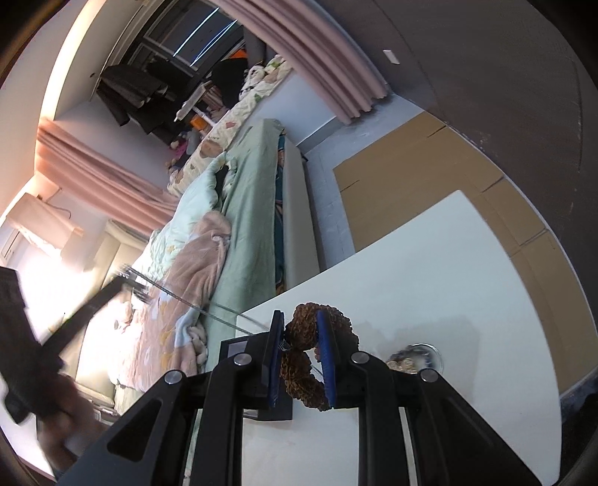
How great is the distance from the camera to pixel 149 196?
1.713m

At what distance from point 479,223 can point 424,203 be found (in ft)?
2.106

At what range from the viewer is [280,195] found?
93.8cm

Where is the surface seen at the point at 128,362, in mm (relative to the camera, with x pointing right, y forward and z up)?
(-964, 934, -603)

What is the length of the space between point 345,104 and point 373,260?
1.370 metres

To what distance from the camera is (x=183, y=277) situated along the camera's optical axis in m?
0.596

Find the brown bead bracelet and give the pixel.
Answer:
(305,358)

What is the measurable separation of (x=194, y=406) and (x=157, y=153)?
270.5 cm

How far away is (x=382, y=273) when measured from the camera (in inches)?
10.43

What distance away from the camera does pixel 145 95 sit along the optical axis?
1.343 meters

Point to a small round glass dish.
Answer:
(418, 355)

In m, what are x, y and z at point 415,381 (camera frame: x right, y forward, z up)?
(0.042, 0.066, -0.045)

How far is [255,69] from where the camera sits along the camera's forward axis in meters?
1.264

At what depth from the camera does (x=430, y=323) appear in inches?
7.69

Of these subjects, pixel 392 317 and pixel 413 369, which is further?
pixel 392 317

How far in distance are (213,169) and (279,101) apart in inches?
31.82

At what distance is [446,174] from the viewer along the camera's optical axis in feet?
2.365

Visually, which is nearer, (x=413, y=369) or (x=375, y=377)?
(x=375, y=377)

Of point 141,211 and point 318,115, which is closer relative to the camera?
point 318,115
